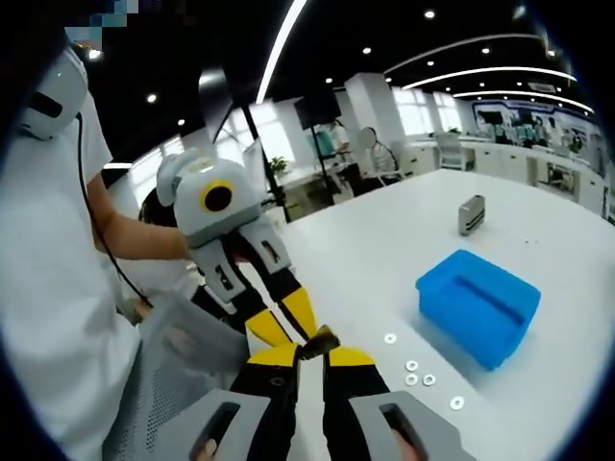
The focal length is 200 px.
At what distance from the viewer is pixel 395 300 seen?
296 millimetres

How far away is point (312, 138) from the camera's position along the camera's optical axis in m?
1.774

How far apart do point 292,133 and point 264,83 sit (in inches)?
61.79

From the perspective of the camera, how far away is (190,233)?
14.4 cm

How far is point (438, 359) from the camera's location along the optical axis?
0.182 metres

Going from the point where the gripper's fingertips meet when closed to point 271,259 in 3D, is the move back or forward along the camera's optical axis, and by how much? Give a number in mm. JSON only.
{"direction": "forward", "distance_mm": 38}

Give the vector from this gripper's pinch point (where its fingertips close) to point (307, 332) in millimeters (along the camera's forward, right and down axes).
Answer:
(11, -6, 0)

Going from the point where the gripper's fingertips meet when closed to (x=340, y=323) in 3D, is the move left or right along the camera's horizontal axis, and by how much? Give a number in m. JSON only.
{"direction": "right", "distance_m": 0.043}

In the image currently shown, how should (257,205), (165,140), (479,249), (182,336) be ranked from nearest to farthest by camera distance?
(257,205)
(182,336)
(479,249)
(165,140)

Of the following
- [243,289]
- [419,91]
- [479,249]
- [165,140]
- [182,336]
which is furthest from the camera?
[419,91]

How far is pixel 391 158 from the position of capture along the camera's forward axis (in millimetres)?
2018

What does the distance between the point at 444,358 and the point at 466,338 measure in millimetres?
36

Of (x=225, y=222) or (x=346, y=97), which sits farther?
(x=346, y=97)

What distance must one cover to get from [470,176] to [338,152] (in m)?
1.212

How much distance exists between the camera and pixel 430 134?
435.3 cm

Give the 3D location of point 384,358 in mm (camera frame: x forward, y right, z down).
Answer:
(214, 94, 141)

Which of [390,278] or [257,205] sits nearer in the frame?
[257,205]

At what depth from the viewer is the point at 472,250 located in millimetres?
321

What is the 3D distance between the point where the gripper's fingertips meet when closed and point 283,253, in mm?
75

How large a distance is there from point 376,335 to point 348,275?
157 millimetres

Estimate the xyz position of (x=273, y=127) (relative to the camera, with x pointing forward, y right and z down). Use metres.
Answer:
(3.865, -0.804, -2.602)

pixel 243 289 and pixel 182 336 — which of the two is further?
pixel 182 336

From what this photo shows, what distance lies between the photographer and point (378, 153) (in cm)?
200.5

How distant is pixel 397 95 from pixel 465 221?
5.543 meters

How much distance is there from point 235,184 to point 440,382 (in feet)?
0.938

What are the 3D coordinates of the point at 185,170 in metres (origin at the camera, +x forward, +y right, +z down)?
(0.132, -0.098, -0.060)

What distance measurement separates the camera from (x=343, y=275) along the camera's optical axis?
397mm
